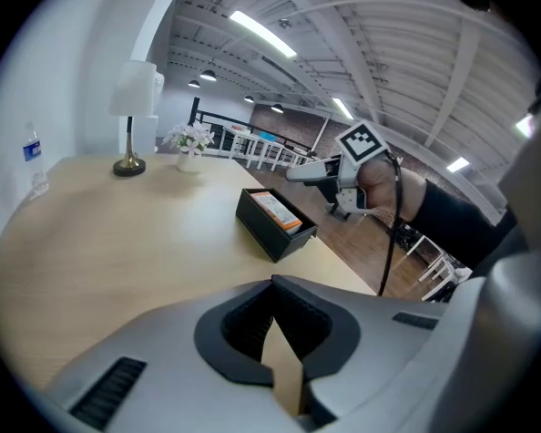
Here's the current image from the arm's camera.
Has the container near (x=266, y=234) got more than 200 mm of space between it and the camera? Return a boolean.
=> true
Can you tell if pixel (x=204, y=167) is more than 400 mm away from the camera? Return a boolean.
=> true
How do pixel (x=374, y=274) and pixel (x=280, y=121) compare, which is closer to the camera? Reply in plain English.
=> Of pixel (x=280, y=121) and pixel (x=374, y=274), the one nearer the lens is pixel (x=374, y=274).
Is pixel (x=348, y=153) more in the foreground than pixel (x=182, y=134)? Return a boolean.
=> true
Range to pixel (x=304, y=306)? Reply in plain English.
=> The estimated depth of pixel (x=304, y=306) from the camera is 71 mm.
